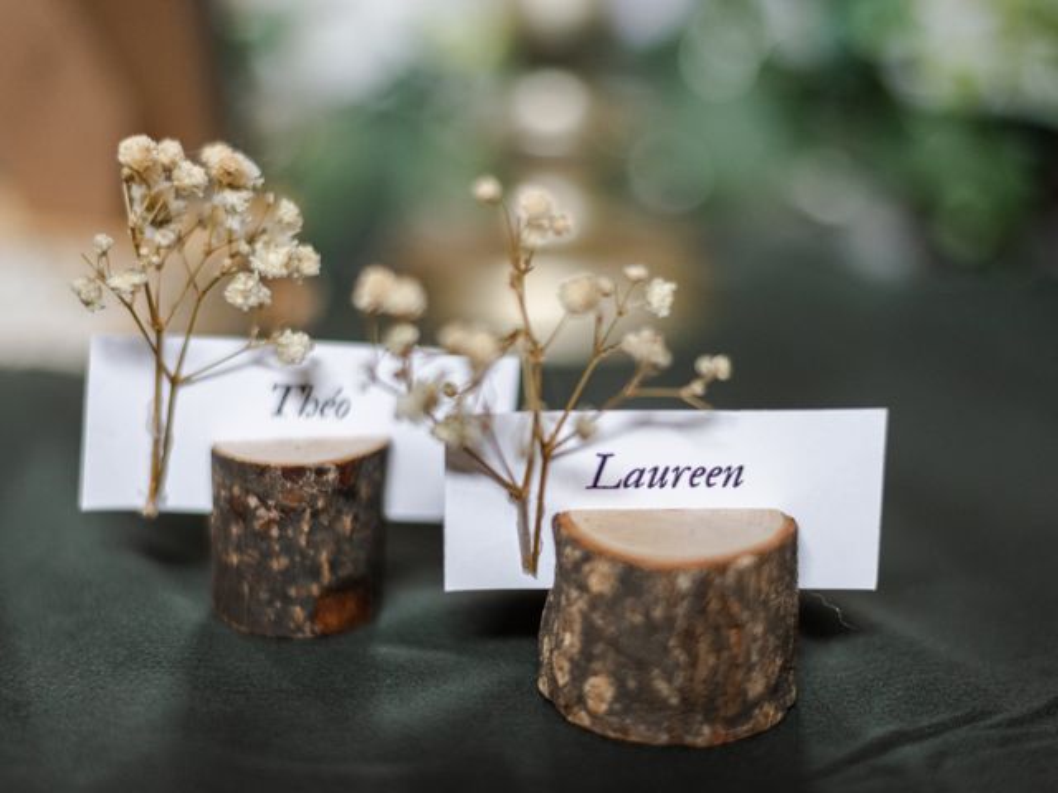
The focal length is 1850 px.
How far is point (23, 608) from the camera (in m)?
0.396
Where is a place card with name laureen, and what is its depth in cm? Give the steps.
Location: (690, 478)
Edges: (445, 508), (881, 471)
Apparent size = √((881 − 445)² + (508 − 471)²) = 438 px
Real size ≈ 8.6 cm
Depth = focal length × real size ÷ apparent size = 1850 × 8.6 ÷ 438 = 36.3 cm
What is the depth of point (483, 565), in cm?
37.0
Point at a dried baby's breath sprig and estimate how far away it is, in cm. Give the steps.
Location: (531, 349)
Edges: (376, 372), (723, 356)
Apparent size = √((723 − 376)² + (372 − 356)²) = 347 px
Real size ≈ 6.6 cm
Depth = focal length × real size ÷ apparent size = 1850 × 6.6 ÷ 347 = 35.2 cm
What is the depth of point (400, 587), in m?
0.412
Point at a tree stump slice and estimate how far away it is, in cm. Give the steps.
Location: (673, 622)
Edges: (541, 645), (795, 602)
Apparent size = √((795 − 541)² + (645 − 602)²) = 258 px
Real size ≈ 4.8 cm
Depth = focal length × real size ÷ apparent size = 1850 × 4.8 ÷ 258 = 34.4 cm
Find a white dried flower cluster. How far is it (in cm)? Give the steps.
Location: (199, 212)
Edges: (96, 235), (318, 253)
Apparent size = √((318 − 96)² + (253 − 235)²) = 223 px
Real size ≈ 4.3 cm
Depth = focal length × real size ÷ apparent size = 1850 × 4.3 ÷ 223 = 35.7 cm
